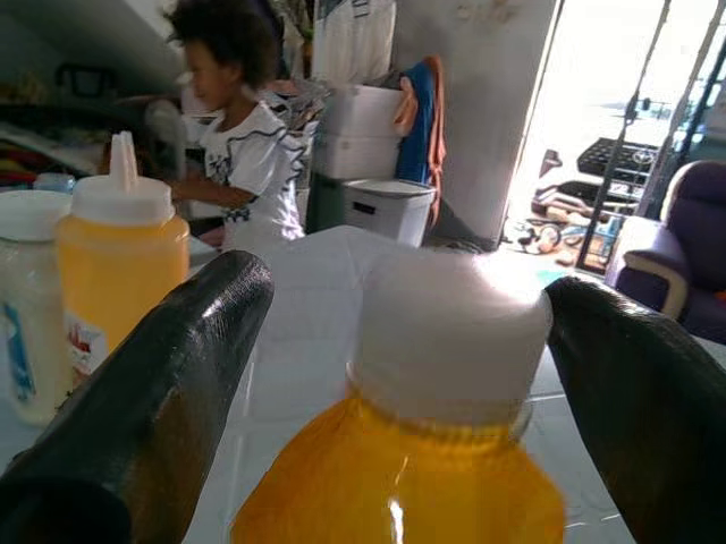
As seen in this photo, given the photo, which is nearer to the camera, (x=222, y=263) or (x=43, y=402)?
(x=222, y=263)

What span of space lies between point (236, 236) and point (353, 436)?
1120 millimetres

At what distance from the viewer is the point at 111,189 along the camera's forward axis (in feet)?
0.593

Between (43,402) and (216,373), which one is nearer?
(216,373)

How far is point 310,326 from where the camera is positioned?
427mm

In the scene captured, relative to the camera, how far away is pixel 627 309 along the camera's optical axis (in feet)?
0.258

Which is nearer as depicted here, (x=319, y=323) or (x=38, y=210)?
(x=38, y=210)

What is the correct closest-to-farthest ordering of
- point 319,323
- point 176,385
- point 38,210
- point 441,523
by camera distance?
point 176,385
point 441,523
point 38,210
point 319,323

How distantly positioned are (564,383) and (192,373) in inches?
2.78

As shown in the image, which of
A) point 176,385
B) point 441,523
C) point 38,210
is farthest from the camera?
point 38,210

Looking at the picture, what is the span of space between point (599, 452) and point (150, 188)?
18.0cm

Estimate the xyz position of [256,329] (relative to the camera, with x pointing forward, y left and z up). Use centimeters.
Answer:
(9.7, 2.2, -1.4)

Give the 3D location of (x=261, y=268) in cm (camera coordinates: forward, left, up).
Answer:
(10.1, 2.2, -0.1)

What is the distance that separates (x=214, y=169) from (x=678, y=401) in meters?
1.157

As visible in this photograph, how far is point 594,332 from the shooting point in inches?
3.21

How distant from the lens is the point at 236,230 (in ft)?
3.776

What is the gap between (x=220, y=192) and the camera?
43.34 inches

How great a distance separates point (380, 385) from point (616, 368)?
0.131ft

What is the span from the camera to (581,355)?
0.085 m

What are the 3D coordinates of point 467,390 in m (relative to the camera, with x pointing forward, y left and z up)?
(0.079, -0.018, -0.022)

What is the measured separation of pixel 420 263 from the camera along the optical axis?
0.289 feet

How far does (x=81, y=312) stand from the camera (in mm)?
191

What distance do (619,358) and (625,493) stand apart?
0.022 m
